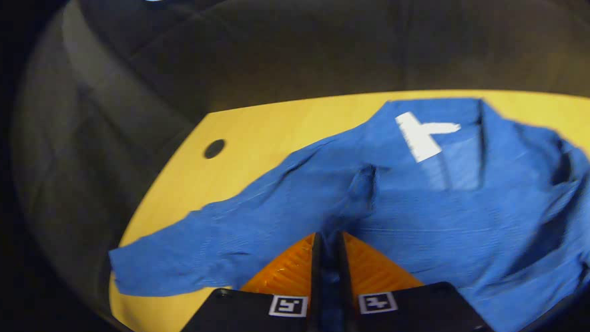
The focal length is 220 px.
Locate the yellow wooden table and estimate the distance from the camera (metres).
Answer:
(269, 130), 0.410 metres

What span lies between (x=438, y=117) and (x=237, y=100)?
44.1cm

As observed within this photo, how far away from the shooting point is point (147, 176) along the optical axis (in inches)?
28.66

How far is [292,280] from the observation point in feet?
0.272

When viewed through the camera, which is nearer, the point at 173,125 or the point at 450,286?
the point at 450,286

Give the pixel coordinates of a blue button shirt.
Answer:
[469, 204]

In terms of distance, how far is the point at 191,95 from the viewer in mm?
500

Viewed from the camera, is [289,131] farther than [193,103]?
No

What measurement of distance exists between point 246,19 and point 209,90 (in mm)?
237

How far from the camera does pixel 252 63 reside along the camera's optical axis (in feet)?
1.266

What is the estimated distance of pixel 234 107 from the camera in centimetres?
52.4

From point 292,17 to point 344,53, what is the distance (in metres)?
0.117

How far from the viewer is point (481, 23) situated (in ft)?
0.524

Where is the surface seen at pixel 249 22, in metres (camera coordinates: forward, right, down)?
(0.296, -0.092, -0.284)

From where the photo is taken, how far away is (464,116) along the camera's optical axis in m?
0.223

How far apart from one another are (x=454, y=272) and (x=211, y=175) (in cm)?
39.1

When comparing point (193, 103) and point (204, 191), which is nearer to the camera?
point (204, 191)

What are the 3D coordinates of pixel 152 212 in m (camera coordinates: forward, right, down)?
(0.375, -0.308, 0.118)

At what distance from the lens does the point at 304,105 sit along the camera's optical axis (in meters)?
0.433
